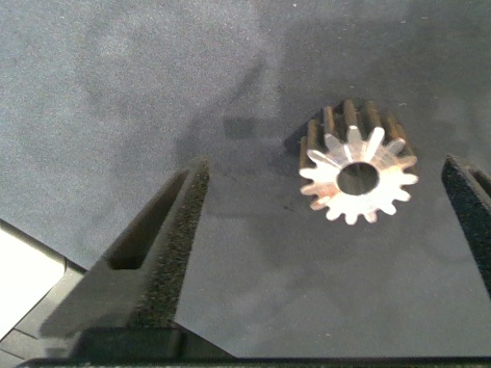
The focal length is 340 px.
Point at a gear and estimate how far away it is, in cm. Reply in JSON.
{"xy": [360, 179], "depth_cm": 12.4}
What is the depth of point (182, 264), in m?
0.095
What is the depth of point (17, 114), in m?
0.138
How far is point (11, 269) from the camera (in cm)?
24.1
